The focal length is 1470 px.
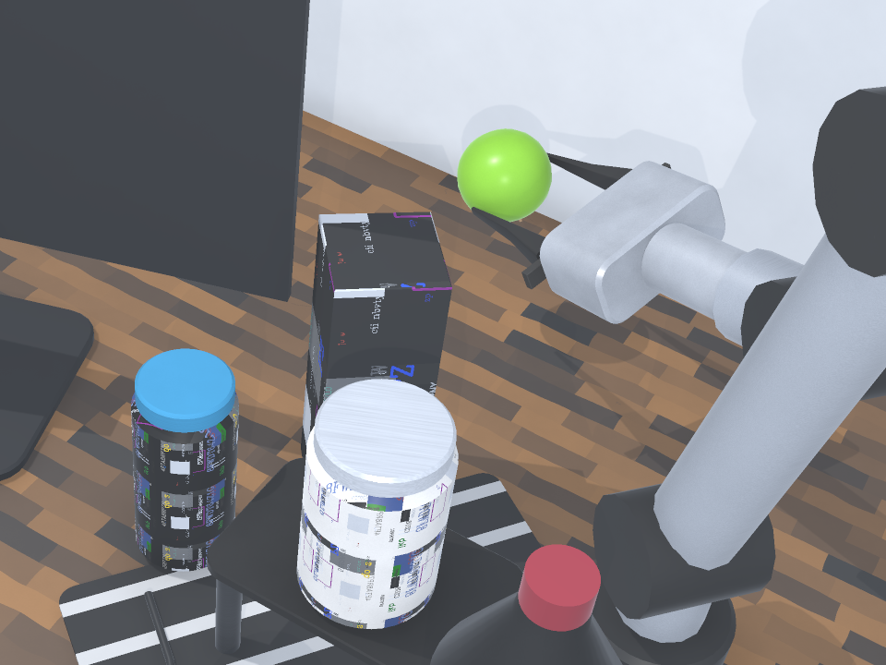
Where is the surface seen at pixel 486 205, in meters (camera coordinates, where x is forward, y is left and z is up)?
(1.020, -0.030, 0.088)

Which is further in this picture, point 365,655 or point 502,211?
point 502,211

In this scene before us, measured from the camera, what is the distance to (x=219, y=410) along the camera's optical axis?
33.18 inches

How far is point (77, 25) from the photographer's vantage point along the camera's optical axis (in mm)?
810

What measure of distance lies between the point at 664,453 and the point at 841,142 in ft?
1.616

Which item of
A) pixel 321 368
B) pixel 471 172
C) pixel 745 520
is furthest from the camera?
pixel 471 172

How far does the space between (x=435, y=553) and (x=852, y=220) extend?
310 millimetres

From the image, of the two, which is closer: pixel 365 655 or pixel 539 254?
pixel 365 655

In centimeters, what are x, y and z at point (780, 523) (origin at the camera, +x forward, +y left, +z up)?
(102.5, -23.5, -13.3)

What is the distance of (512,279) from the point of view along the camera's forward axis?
1.184 meters

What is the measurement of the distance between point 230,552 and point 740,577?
11.62 inches

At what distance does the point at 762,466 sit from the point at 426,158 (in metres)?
0.609

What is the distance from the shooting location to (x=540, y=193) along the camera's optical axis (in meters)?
1.023

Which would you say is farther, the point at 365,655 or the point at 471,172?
the point at 471,172

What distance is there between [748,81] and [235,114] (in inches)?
16.95

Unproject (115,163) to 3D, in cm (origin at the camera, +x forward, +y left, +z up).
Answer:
(87.0, 19.4, 10.0)

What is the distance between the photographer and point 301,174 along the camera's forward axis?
4.109ft

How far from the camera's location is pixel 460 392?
1.082m

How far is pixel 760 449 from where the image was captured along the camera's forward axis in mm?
732

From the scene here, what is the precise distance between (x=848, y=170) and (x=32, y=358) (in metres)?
0.643

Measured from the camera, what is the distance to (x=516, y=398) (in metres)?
1.084

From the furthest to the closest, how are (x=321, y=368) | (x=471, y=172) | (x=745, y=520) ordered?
(x=471, y=172)
(x=321, y=368)
(x=745, y=520)

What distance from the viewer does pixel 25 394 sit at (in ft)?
3.331
